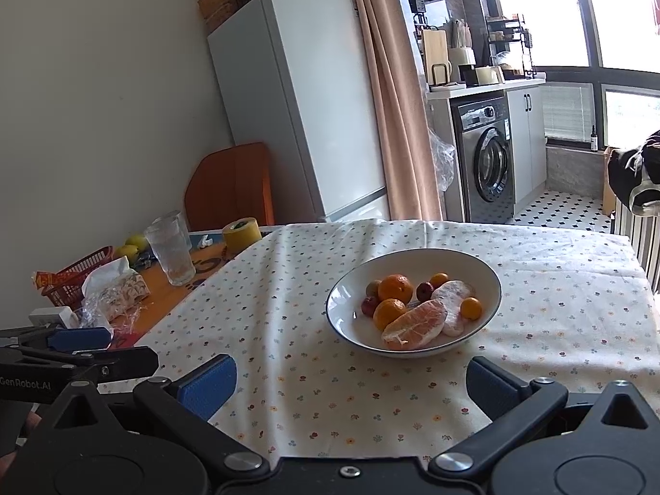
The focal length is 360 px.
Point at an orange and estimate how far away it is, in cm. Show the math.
Position in the image: (396, 287)
Edge pixels: (378, 285), (413, 291)
Size in pixels = √((413 - 378)² + (291 - 285)²) = 36 px
True size ≈ 4.3 cm
Depth = focal length × true size / size in pixels = 360 × 4.3 / 36 = 43.0 cm
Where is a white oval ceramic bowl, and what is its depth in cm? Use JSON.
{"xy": [417, 265], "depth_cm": 48.6}
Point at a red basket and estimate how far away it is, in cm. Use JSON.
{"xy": [67, 293], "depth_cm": 67.3}
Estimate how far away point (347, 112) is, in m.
1.209
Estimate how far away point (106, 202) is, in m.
1.158
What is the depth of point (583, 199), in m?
2.251
